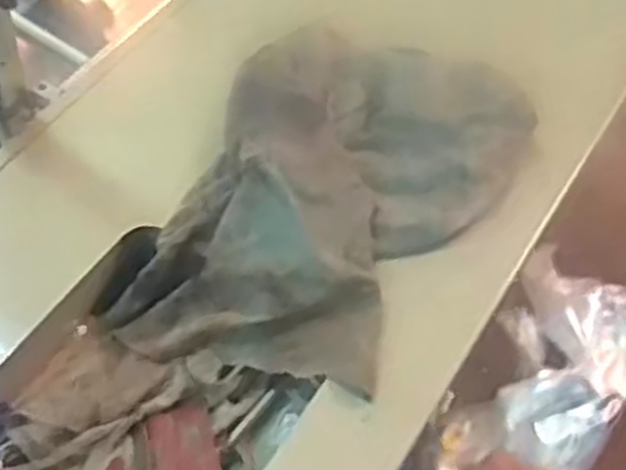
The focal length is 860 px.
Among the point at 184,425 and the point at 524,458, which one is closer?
the point at 184,425

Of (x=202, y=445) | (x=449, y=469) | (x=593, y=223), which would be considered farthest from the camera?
(x=593, y=223)

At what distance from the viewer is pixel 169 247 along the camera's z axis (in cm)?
54.1

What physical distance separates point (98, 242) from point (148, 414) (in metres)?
0.117

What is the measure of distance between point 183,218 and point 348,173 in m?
0.111

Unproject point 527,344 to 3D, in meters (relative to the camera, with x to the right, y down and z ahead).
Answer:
(0.145, 0.074, 0.594)

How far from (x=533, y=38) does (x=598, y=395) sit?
0.371 meters

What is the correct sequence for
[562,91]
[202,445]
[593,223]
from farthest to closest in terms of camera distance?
[593,223] → [562,91] → [202,445]

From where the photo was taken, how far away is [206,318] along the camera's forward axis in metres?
0.530

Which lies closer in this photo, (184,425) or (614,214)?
(184,425)

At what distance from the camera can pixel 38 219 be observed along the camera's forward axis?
1.813 ft

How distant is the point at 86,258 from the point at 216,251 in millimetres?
88

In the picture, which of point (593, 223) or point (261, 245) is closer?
point (261, 245)

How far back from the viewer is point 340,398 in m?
0.504

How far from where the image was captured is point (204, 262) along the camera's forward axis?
1.787 feet

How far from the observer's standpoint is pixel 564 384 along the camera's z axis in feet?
1.858

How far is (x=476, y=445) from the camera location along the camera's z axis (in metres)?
0.590

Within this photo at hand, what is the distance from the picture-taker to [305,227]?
53.9 centimetres

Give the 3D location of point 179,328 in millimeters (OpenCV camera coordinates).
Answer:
(-84, 59, 534)

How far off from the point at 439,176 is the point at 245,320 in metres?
0.160

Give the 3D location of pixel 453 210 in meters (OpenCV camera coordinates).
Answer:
(0.092, -0.016, 0.571)

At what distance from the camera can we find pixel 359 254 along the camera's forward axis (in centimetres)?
54.3

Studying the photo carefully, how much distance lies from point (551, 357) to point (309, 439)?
0.682 ft
